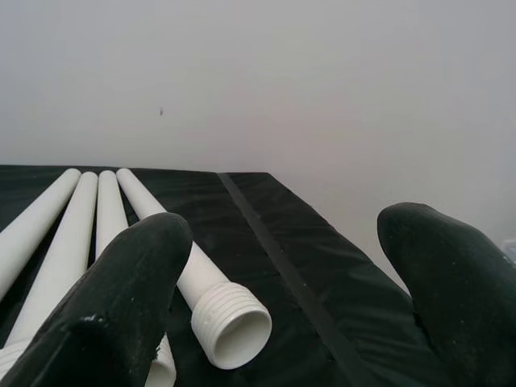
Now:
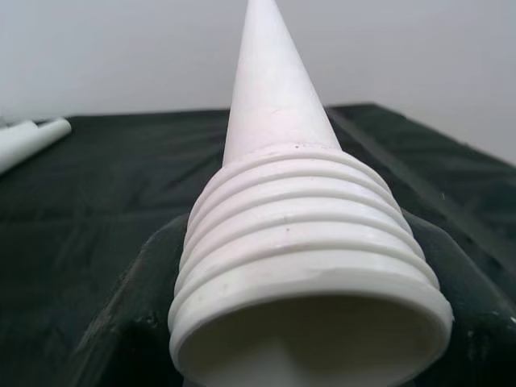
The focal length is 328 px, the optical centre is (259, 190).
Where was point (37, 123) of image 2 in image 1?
out of view
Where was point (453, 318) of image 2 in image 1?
on the gripper
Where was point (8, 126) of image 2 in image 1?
out of view
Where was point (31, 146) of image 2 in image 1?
out of view
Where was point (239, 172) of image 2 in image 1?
moved
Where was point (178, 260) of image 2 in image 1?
on the gripper
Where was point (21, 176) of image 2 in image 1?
out of view
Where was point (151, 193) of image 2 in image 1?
hidden
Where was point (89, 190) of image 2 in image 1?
out of view
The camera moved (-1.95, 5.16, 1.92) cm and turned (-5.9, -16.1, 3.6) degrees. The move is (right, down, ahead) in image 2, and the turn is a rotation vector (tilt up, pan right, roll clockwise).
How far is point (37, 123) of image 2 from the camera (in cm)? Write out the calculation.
Same point in image 1: out of view, so can't triangulate
Estimated depth ≈ 57.3 cm
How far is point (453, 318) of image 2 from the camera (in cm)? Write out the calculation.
Same point in image 1: it moves with the camera, so can't triangulate
Estimated depth ≈ 5.6 cm
